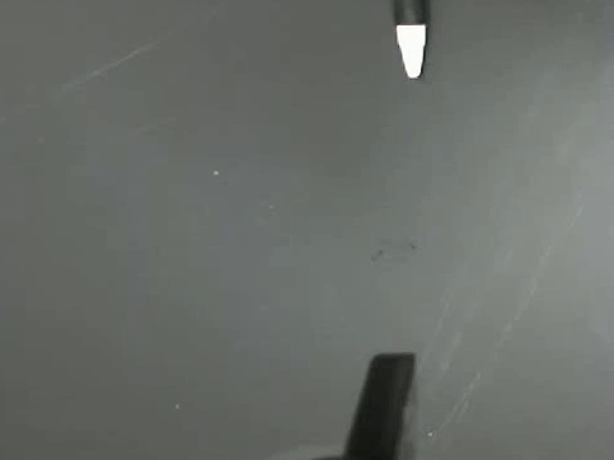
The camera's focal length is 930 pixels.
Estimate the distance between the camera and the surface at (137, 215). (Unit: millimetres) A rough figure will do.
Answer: Maybe 402 mm.
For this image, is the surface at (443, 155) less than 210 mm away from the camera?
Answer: no
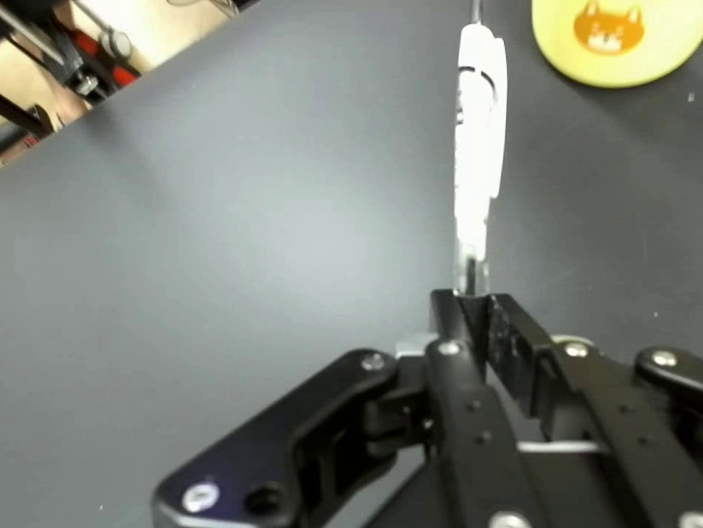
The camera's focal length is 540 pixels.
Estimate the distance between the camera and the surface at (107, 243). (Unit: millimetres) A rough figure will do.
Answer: Maybe 325 mm.
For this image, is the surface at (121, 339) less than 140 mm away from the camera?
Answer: no
